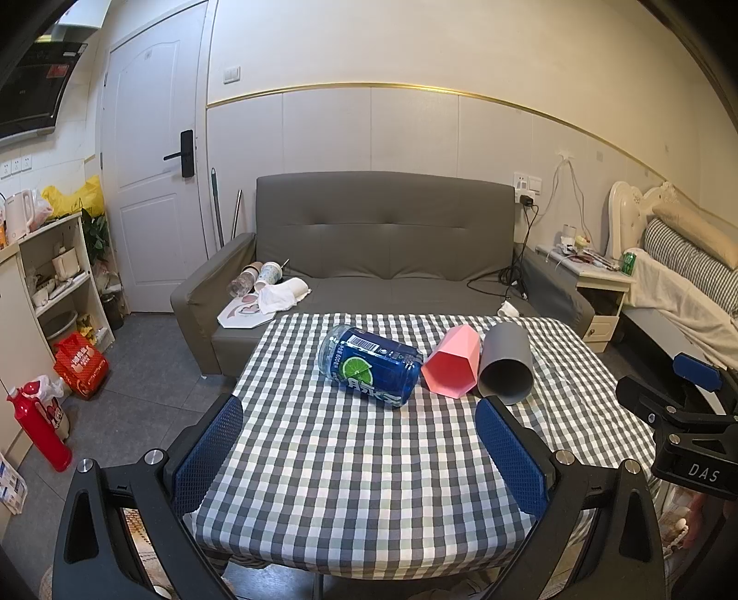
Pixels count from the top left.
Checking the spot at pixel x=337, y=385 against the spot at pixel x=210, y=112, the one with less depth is the spot at pixel x=337, y=385.
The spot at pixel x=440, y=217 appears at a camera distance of 1108 millimetres.
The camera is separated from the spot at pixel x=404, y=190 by 1083 millimetres.
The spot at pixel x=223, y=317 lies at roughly 890 millimetres from the camera.
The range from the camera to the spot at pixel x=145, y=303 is 1494 millimetres.
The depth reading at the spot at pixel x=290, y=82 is 926 millimetres.
